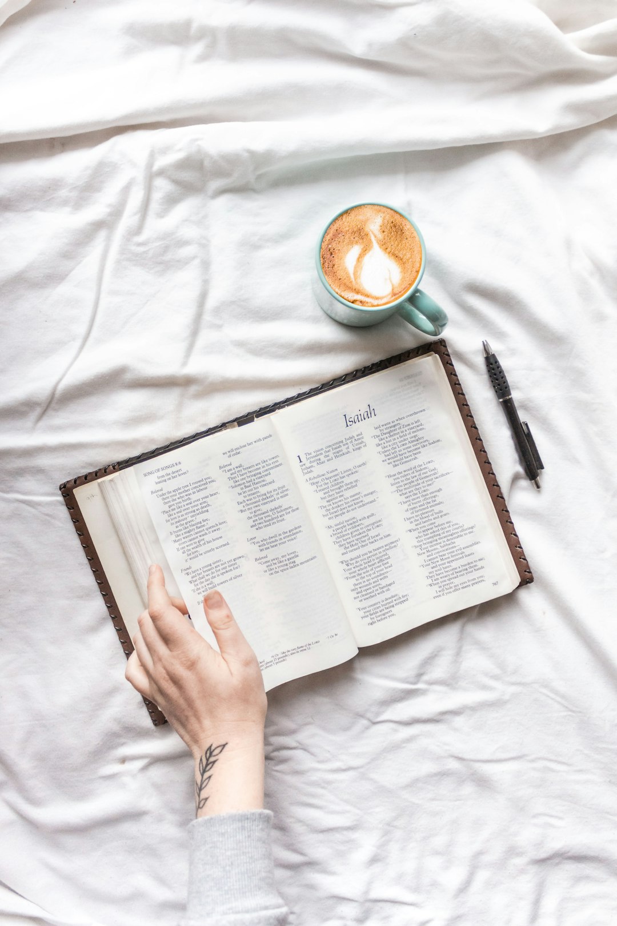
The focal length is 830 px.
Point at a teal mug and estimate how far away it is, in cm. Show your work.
Location: (376, 314)
Edge pixels: (315, 267), (447, 320)
Size in the image = √((447 - 315)² + (320 - 267)²) = 142 px
True size ≈ 11.5 cm
Distance = focal length · true size / size in the image = 830 · 11.5 / 142 = 67.2 cm
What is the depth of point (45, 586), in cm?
71.5
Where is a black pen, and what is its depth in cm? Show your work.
Location: (513, 419)
Edge pixels: (484, 340), (539, 485)
Size in the image = √((539 - 484)² + (485 - 340)²) = 155 px
True size ≈ 13.4 cm
Distance = focal length · true size / size in the image = 830 · 13.4 / 155 = 71.8 cm
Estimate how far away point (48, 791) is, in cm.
71.2
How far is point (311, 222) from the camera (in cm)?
72.7
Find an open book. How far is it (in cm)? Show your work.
Location: (313, 519)
Edge pixels: (87, 552), (497, 489)
Size in the image = √((497 - 87)² + (552 - 489)²) = 415 px
True size ≈ 35.4 cm
Distance = focal length · true size / size in the image = 830 · 35.4 / 415 = 70.8 cm
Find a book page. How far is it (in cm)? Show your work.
Location: (398, 499)
Edge pixels: (353, 382), (439, 616)
Size in the image = √((439 - 353)² + (616 - 382)²) = 249 px
True size ≈ 21.4 cm
Distance = focal length · true size / size in the image = 830 · 21.4 / 249 = 71.3 cm
